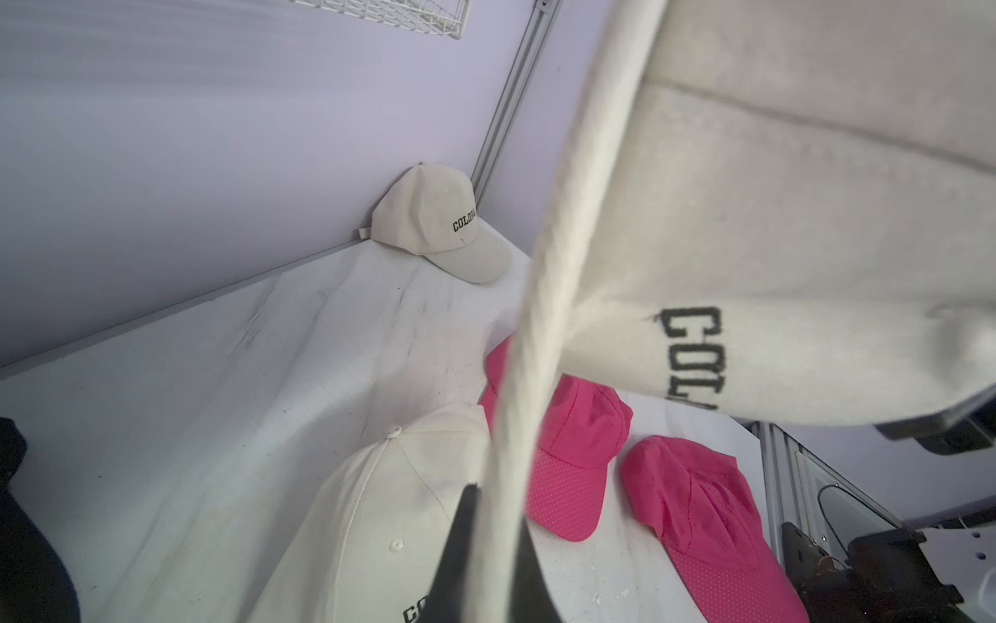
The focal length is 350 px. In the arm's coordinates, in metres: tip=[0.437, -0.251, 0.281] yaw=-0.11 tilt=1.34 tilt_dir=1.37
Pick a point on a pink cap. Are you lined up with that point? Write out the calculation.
Pink cap: at (686, 485)
Spot straight below the gripper: (490, 504)
Offset right in the image ≈ 0.350 m
Offset up in the image ≈ 0.151 m
Image right, in the arm's axes = (cos(yaw), sin(yaw)) = (cos(-0.11), sin(-0.11)) = (0.994, -0.110)
Image up, in the arm's axes = (-sin(yaw), cos(yaw)) = (0.110, 0.994)
Move = offset right × image right + offset up × image up = 0.350 × (0.994, -0.110) + 0.151 × (0.110, 0.994) = (0.365, 0.112) m
New position = tip + move = (0.437, -0.251) + (0.365, 0.112) = (0.802, -0.139) m
Distance to move = √(0.365² + 0.112²) = 0.382 m
Lined up (within 0.02 m)? 0.382 ≥ 0.02, so no
